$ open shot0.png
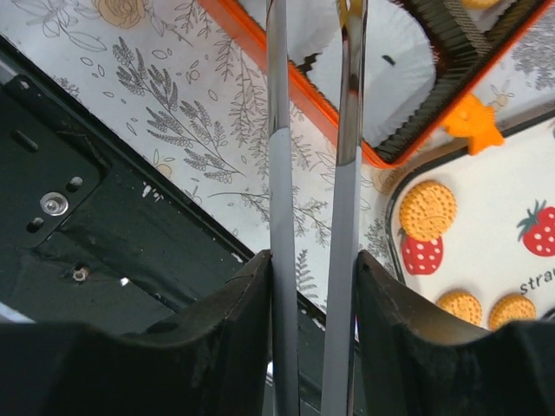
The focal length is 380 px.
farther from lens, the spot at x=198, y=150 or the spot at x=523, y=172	The spot at x=523, y=172.
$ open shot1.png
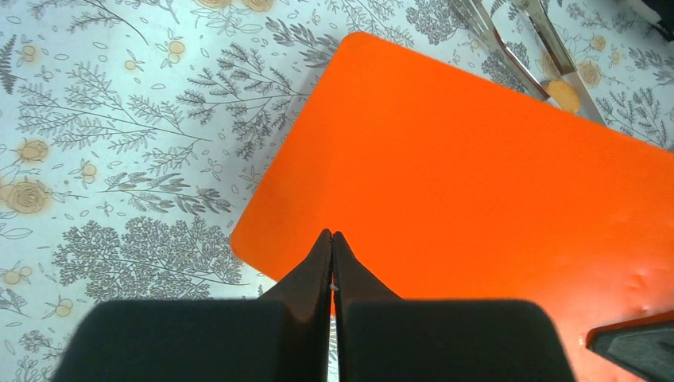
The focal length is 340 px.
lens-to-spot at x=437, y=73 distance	243 millimeters.
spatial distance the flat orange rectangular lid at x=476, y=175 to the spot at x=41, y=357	379 millimeters.
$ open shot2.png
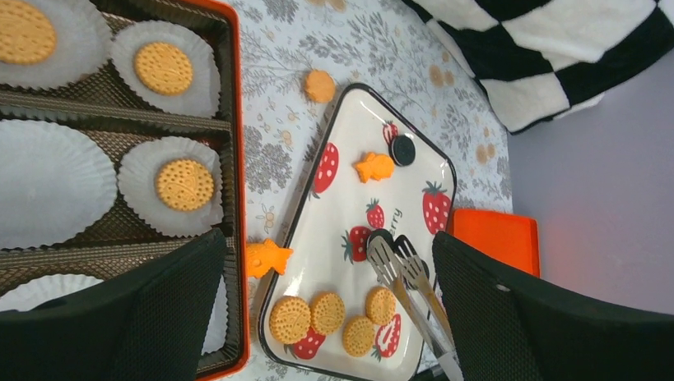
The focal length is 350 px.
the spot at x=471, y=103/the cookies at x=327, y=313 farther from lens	The spot at x=471, y=103.
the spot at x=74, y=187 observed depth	269 millimeters.
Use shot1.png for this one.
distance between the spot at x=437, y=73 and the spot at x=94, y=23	293 millimeters.
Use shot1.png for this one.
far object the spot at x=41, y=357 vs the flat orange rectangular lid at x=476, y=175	The spot at x=41, y=357.
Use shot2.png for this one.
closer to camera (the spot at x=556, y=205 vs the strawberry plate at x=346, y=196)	The strawberry plate at x=346, y=196.
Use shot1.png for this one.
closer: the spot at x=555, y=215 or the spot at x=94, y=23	The spot at x=555, y=215.
